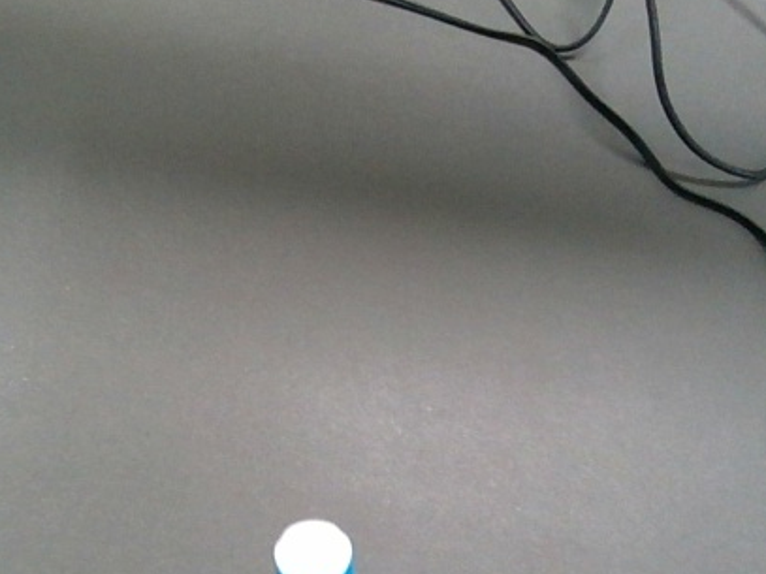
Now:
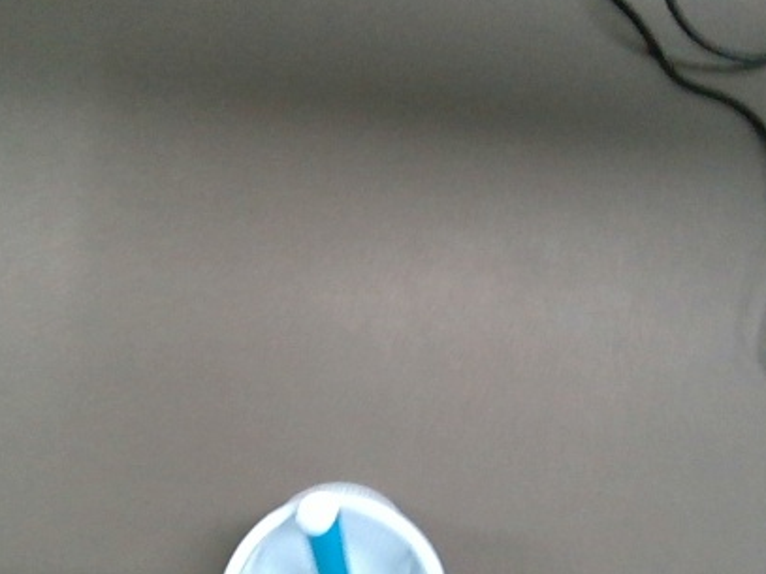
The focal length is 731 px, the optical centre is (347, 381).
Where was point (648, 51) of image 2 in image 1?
[644, 163]
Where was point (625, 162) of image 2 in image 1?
[631, 265]
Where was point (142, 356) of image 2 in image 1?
[80, 449]
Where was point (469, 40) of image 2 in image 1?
[463, 140]
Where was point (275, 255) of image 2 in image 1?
[249, 341]
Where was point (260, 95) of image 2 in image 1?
[242, 178]
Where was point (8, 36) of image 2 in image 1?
out of view
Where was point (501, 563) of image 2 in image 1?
out of view
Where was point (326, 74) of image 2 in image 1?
[314, 162]
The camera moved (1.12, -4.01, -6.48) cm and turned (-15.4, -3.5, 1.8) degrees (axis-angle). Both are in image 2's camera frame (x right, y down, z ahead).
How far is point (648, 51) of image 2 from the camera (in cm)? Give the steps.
Same point in image 1: (644, 163)
Lens distortion: small
Without the rotation = (644, 163) rotated by (15.4, 3.5, -1.8) degrees = (731, -99)
Parallax in y = -99 − 51 = -150 px
Pixels from centre = -99 − 381 = -480 px
Depth = (focal length × move down − pixels from centre × move ahead) / parallax = (731 × (-4.01) − (-480) × (-6.48)) / (-150) = (-2931.31 − 3110.4) / (-150) = -6041.71 / (-150) = 40.3 cm
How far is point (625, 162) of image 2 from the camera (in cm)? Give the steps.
Same point in image 1: (631, 265)
Lens distortion: small
Without the rotation = (631, 265) rotated by (15.4, 3.5, -1.8) degrees = (704, 31)
Parallax in y = 31 − 162 = -131 px
Pixels from centre = 31 − 381 = -350 px
Depth = (focal length × move down − pixels from centre × move ahead) / parallax = (731 × (-4.01) − (-350) × (-6.48)) / (-131) = (-2931.31 − 2268) / (-131) = -5199.31 / (-131) = 39.7 cm
